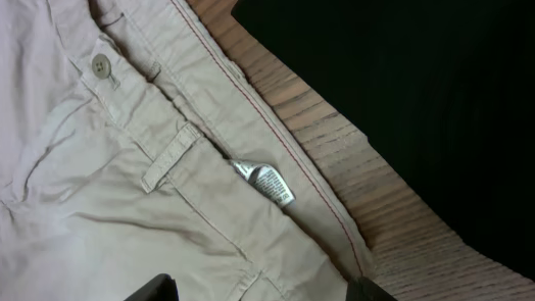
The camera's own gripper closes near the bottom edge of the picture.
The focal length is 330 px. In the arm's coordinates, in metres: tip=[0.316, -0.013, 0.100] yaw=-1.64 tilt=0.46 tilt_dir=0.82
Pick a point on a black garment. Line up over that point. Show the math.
Black garment: pixel (450, 67)
Where the gripper would land: (327, 207)
Gap right in the picture ≈ 0.056 m
Gap up in the picture ≈ 0.074 m
Picture right, in the arm's axes = (cos(yaw), sin(yaw)) = (cos(-1.64), sin(-1.64)) = (-0.069, -0.998)
Picture up, in the arm's axes = (-sin(yaw), cos(yaw)) = (0.998, -0.069)
Move = gap right * picture right + gap up * picture up = 0.056 * (-0.069, -0.998) + 0.074 * (0.998, -0.069) = (0.070, -0.061) m
Goal = tip + move = (0.316, -0.013) + (0.070, -0.061) = (0.386, -0.074) m
Distance to move = sqrt(0.070^2 + (-0.061)^2) = 0.093 m
Lined up to begin with (within 0.02 m)? 0.093 >= 0.02, so no
